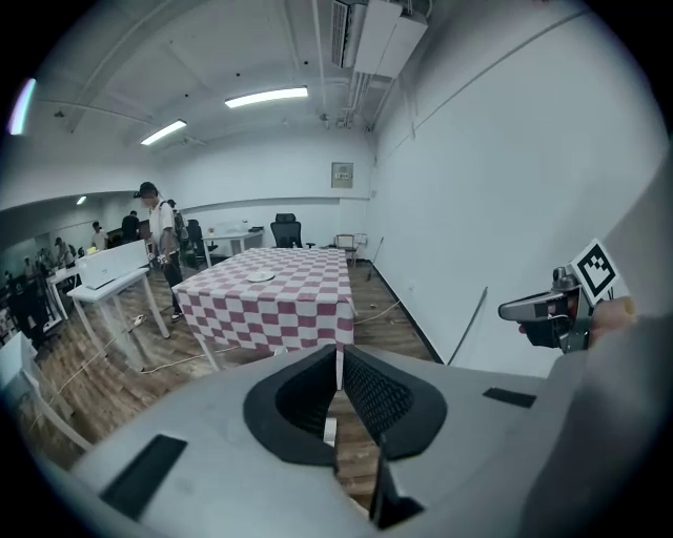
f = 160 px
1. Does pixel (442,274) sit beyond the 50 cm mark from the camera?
Yes
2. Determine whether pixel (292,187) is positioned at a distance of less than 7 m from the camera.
Yes
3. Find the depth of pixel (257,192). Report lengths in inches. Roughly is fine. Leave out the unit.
120
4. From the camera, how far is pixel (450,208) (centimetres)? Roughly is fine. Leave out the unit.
104
